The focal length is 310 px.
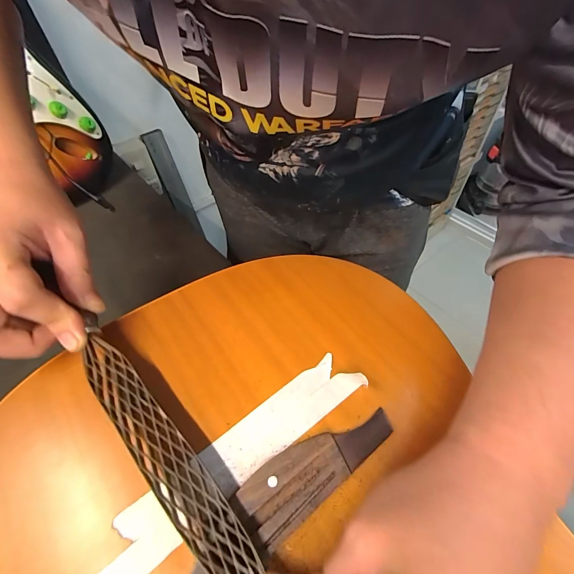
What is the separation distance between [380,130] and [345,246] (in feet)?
0.793

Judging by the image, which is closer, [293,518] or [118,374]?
[293,518]

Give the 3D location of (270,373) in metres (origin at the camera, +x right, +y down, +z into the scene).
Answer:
(-0.013, 0.069, 0.247)

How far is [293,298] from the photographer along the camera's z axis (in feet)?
0.970

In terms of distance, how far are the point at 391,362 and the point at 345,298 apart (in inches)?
2.85

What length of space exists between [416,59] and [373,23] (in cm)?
2.9

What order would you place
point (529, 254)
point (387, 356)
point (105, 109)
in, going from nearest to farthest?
point (529, 254), point (387, 356), point (105, 109)

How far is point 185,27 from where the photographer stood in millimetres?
201

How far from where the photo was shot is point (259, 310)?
0.936 feet

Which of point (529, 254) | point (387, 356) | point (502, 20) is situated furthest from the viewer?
point (387, 356)

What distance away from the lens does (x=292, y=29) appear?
0.577 feet

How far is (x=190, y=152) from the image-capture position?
0.851 meters

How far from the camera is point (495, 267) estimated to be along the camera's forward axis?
0.251 metres

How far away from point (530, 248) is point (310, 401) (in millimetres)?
192

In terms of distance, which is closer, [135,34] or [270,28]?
[270,28]

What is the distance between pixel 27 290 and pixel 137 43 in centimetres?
18.3

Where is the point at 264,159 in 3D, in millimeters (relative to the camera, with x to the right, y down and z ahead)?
(-23, -133, 331)

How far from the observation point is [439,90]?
177 mm

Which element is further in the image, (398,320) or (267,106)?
(398,320)

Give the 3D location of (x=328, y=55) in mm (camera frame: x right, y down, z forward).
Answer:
(23, -130, 178)

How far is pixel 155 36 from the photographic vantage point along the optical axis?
0.213 metres

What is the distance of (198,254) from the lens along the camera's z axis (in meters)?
0.511

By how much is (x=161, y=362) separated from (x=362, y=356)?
0.164 m
